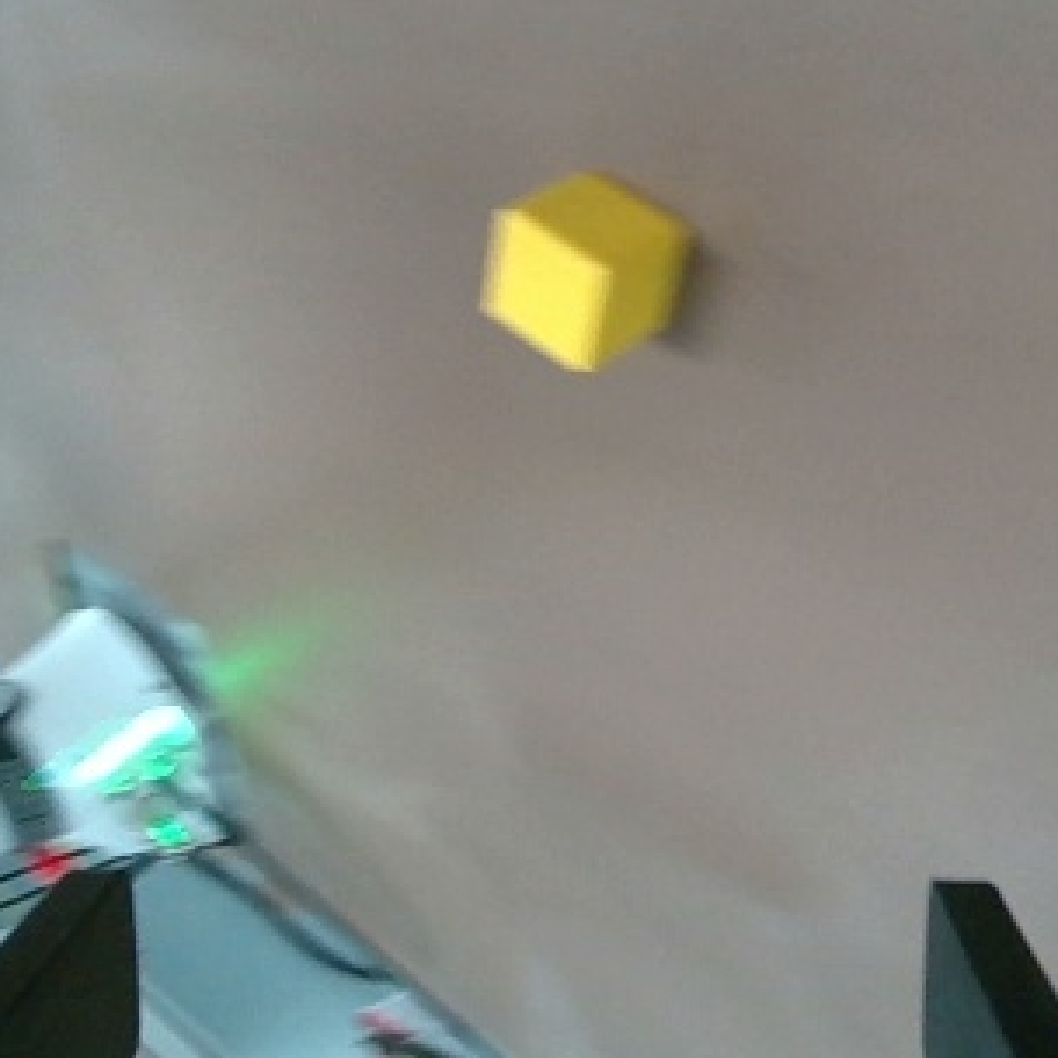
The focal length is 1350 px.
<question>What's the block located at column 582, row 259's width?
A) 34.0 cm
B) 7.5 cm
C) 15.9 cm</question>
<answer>B)</answer>
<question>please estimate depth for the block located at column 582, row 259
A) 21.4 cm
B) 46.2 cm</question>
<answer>B)</answer>
